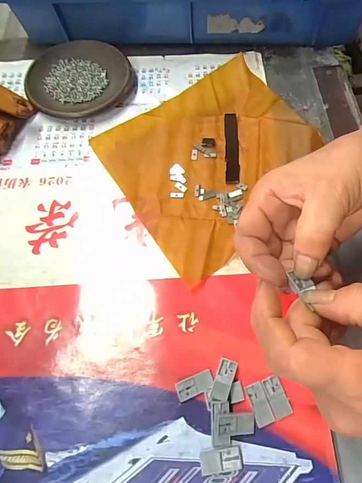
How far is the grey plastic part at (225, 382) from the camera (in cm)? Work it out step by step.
Endpoints: (230, 359), (217, 401)
True size ~ 3.2 cm
Size in the image = sqrt((230 - 217)**2 + (401 - 359)**2) = 44 px
Focal length ~ 340 px
Depth = focal length * true size / size in the image = 340 * 3.2 / 44 = 24.7 cm
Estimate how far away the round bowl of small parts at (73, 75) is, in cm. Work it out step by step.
Endpoints: (24, 80), (136, 80)
True size ~ 12.9 cm
Size in the image = 136 - 24 = 112 px
Depth = focal length * true size / size in the image = 340 * 12.9 / 112 = 39.2 cm
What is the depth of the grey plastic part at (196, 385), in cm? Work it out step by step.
Endpoints: (176, 393), (213, 377)
True size ~ 3.0 cm
Size in the image = sqrt((213 - 176)**2 + (393 - 377)**2) = 40 px
Depth = focal length * true size / size in the image = 340 * 3.0 / 40 = 25.5 cm
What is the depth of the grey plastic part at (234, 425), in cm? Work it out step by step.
Endpoints: (218, 425), (254, 423)
True size ~ 2.6 cm
Size in the image = sqrt((254 - 218)**2 + (425 - 423)**2) = 36 px
Depth = focal length * true size / size in the image = 340 * 2.6 / 36 = 24.6 cm
